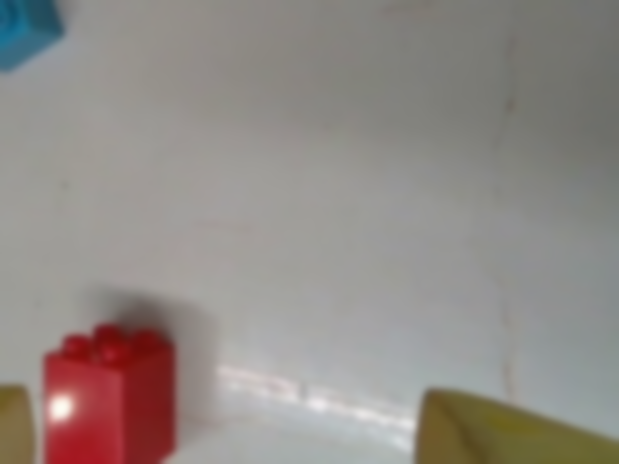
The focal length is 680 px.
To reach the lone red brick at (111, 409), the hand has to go left.
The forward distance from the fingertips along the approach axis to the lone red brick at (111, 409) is 8.5 cm.
